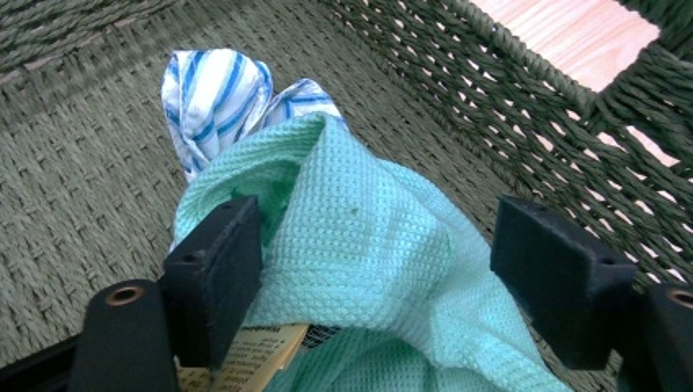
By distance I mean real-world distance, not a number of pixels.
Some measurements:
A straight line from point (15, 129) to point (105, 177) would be 0.066m long.
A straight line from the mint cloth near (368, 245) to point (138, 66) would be 0.199m long.
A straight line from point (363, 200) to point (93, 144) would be 0.175m long.
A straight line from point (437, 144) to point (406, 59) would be 0.048m long.
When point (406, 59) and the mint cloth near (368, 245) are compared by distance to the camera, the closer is the mint cloth near (368, 245).
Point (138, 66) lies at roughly 0.215m from the camera.
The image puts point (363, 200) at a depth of 0.101m.
